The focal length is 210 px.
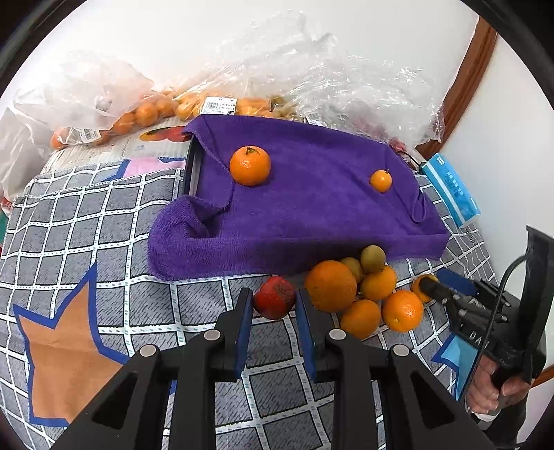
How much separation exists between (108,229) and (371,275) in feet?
0.81

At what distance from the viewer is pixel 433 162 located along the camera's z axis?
332 mm

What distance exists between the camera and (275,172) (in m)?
0.24

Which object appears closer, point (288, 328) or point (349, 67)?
point (288, 328)

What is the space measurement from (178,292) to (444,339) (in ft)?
0.94

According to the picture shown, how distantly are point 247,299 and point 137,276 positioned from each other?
9.7 centimetres

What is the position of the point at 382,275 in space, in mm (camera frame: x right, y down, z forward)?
(97, 31, 171)

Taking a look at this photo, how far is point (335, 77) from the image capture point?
0.864ft

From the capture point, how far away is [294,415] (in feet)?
0.37

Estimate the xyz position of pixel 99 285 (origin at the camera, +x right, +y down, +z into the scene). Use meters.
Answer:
(-0.142, 0.036, 0.129)

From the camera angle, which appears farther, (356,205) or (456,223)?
(456,223)

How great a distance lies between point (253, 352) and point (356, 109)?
1.211 feet

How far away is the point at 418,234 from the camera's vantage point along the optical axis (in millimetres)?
245

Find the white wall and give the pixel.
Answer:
(346,41)

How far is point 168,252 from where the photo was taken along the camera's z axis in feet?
0.44

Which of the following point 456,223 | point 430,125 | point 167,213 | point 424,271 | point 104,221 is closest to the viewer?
point 167,213

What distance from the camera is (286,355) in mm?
141

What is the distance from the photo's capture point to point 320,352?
70 mm
